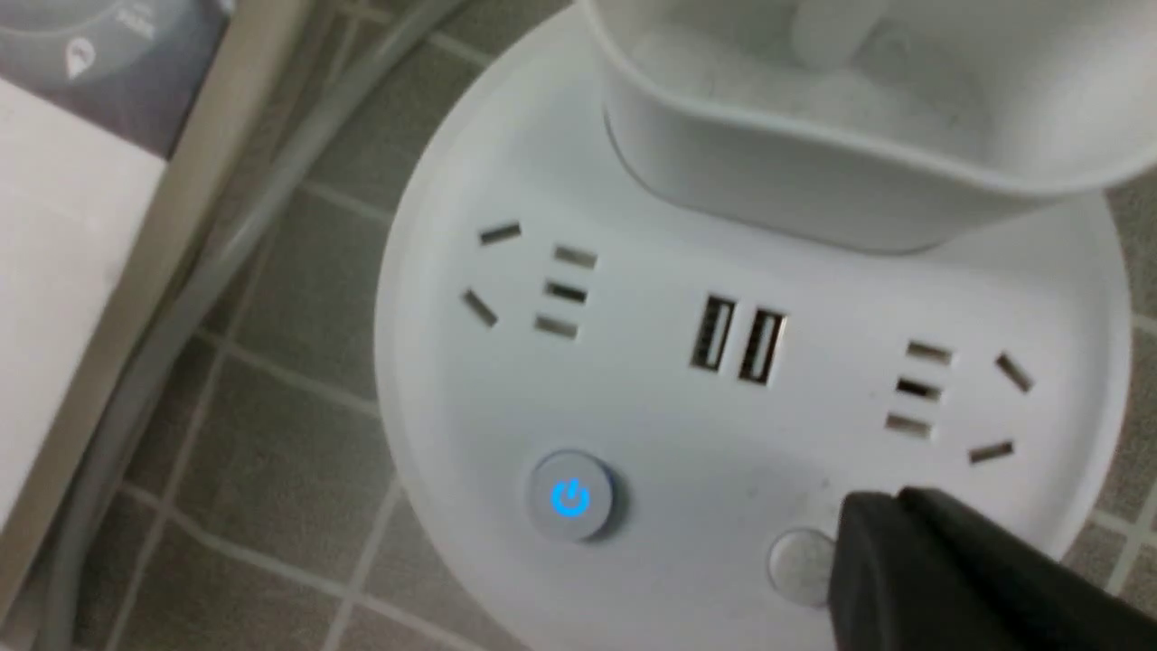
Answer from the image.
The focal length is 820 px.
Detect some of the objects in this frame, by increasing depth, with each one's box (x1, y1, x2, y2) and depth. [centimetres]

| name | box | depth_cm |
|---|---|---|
| white plastic container | [579, 0, 1157, 252] | 13.5 |
| round white power strip | [376, 10, 1131, 651] | 14.0 |
| grey cable | [38, 0, 469, 651] | 15.6 |

